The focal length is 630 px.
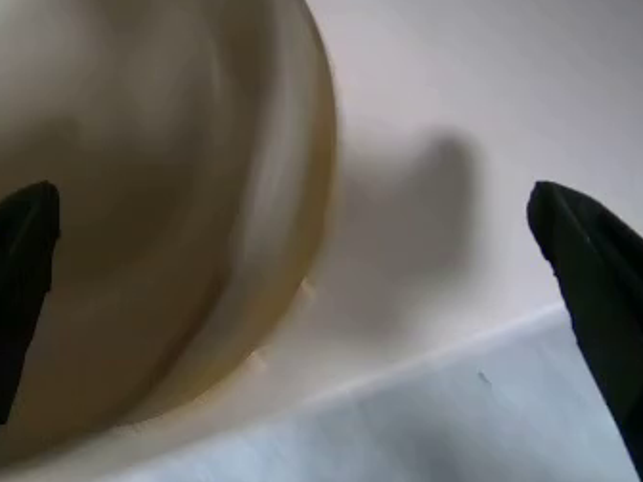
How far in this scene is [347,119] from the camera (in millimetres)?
174

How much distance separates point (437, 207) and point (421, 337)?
1.38 inches

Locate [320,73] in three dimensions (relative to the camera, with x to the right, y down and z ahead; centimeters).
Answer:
(0.0, -4.6, 17.0)

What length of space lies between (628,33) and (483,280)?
71 millimetres

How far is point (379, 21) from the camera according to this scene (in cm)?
17.2

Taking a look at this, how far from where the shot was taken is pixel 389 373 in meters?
0.175

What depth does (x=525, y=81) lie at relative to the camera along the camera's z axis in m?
0.166

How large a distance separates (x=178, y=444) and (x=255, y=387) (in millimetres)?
31

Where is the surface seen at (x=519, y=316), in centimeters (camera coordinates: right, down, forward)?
(5.1, 1.9, 16.9)

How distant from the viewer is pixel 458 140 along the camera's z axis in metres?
0.169

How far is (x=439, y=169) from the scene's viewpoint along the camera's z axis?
170mm

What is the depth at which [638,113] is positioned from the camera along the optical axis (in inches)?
6.36

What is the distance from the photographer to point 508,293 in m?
0.169

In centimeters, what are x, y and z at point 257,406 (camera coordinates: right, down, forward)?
(-1.9, 4.8, 18.3)

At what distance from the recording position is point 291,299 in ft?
0.599

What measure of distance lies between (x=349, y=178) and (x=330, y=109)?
0.78 inches

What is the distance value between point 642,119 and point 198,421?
145 millimetres

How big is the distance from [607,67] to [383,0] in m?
0.059
